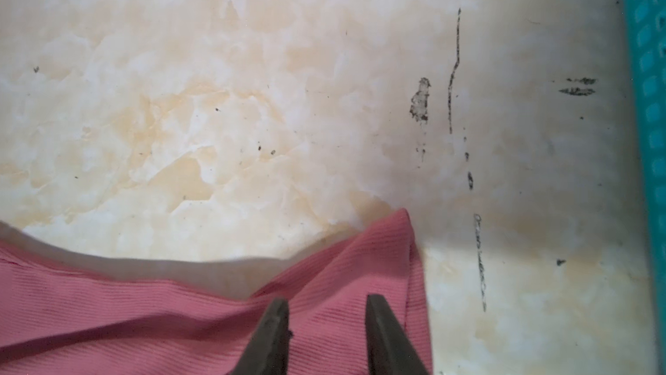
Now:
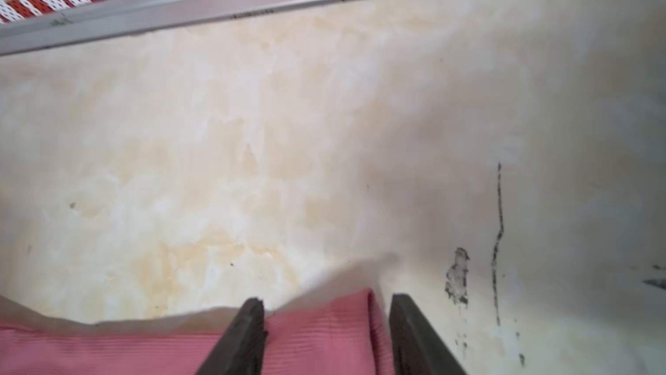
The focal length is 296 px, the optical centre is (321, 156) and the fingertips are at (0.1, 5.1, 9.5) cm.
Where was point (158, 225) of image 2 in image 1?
[137, 81]
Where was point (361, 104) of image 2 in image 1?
out of view
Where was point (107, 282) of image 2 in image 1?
[84, 137]
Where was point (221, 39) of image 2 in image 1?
out of view
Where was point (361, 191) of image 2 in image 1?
[340, 37]
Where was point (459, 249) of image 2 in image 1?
[422, 79]
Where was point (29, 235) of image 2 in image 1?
out of view
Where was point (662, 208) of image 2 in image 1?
[577, 37]
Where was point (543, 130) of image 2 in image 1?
out of view
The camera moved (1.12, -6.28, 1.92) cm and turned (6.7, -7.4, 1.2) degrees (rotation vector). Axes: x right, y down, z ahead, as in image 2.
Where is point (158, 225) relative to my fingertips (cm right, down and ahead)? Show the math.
Match in image 1: (137, 81)
Lens distortion: small, but non-square pixels can throw off triangulation
Depth ≈ 19.6 cm
Right of the camera ≈ -10.8 cm
Down from the camera ≈ 4.2 cm
Offset = (right, down, depth) - fingertips = (-10.8, 4.2, 19.6) - (0.1, 5.1, 9.5) = (-10.9, -0.9, 10.1) cm
If I closed now, would that point be between the fingertips? no
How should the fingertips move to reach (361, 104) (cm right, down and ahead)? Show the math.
Match in image 1: out of view, so can't triangulate
Depth ≈ 17.4 cm
Right of the camera ≈ 2.4 cm
Down from the camera ≈ -2.9 cm
Offset = (right, down, depth) - fingertips = (2.4, -2.9, 17.4) - (0.1, 5.1, 9.5) = (2.3, -8.0, 7.9) cm
If I closed now, would that point be between the fingertips? no
